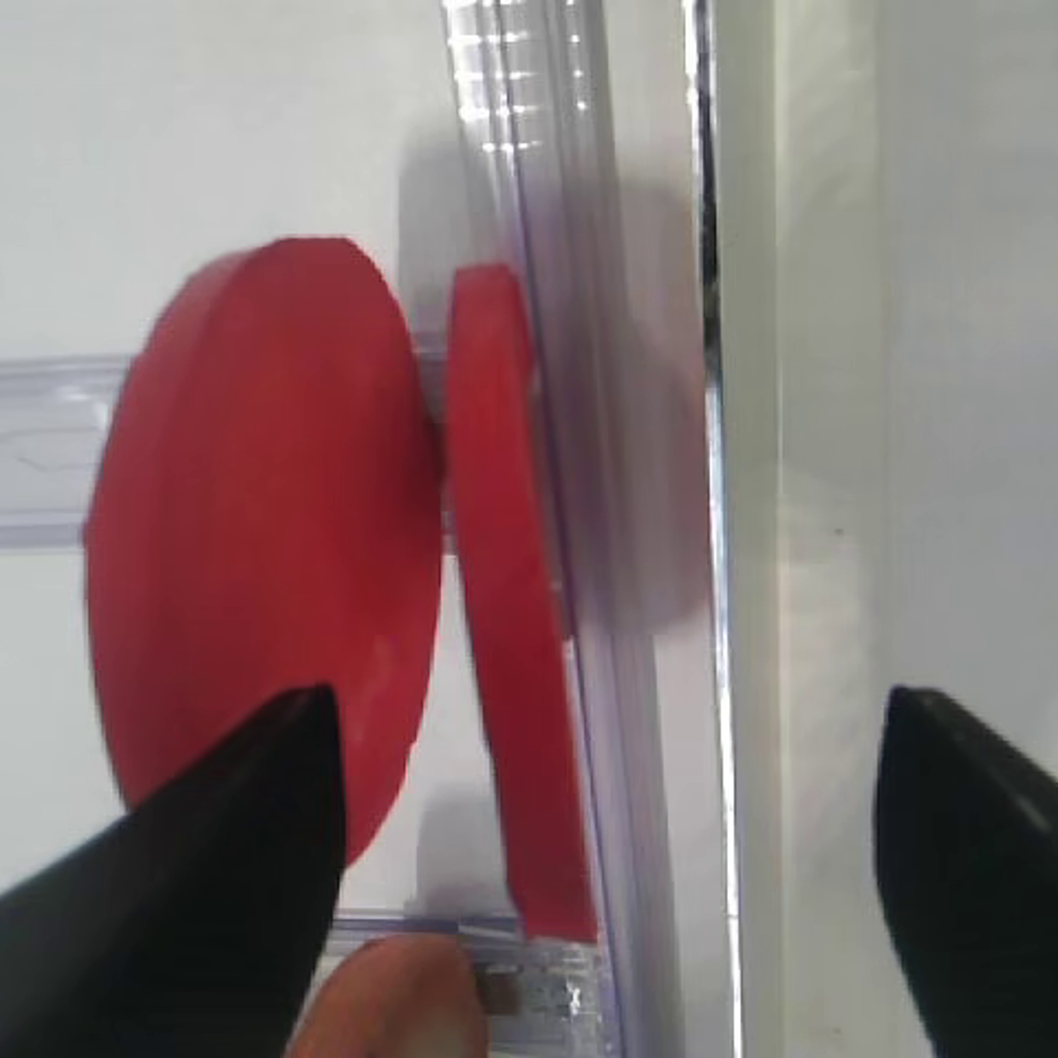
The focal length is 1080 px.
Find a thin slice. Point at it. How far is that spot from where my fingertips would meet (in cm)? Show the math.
Where the fingertips would meet: at (608, 729), depth: about 12.1 cm
Thin slice: at (510, 660), depth: about 10.5 cm
Forward = object depth - fingertip depth = 10.5 - 12.1 = -1.6 cm
Right of the fingertips: about -1.0 cm
Down from the fingertips: about -1.0 cm
Distance = sqrt(forward^2 + right^2 + down^2) = sqrt((-1.6)^2 + (-1.0)^2 + (-1.0)^2) = 2.1 cm
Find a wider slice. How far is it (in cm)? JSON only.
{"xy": [256, 552], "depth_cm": 11.2}
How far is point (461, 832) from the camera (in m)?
0.223
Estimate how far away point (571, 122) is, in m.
0.156
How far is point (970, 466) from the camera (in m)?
0.173
